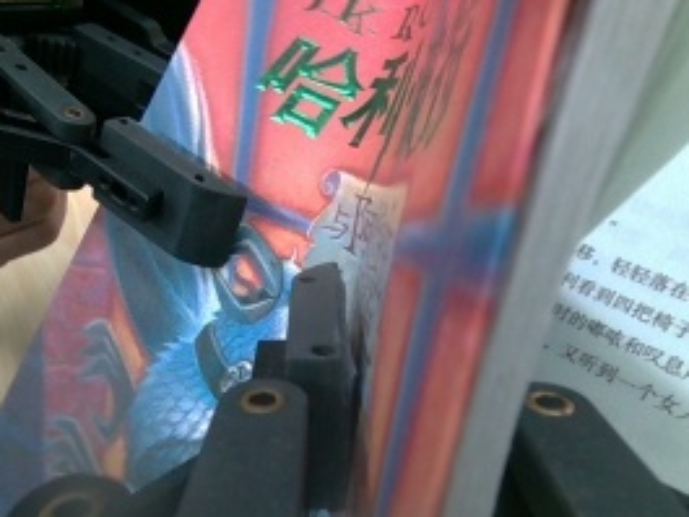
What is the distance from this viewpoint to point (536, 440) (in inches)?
2.57

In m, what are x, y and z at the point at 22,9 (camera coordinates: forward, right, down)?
(0.171, -0.099, -0.077)

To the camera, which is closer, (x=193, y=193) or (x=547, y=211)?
(x=547, y=211)

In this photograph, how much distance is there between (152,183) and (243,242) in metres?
0.030

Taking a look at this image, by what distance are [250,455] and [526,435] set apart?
0.032m

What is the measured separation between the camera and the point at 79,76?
19.1 cm

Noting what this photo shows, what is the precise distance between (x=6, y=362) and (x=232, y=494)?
0.988 ft

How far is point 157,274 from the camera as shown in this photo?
16.6 centimetres

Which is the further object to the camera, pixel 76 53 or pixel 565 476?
pixel 76 53

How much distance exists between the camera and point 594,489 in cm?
5.7

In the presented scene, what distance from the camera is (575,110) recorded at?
47 mm

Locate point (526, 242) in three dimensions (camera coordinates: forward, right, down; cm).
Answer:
(5.0, 1.6, -0.1)

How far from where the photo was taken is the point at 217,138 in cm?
16.0

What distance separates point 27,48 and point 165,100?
0.055 metres

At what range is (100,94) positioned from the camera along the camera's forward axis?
0.192 meters

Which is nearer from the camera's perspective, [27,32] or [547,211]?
[547,211]

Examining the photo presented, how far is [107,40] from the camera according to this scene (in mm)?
187
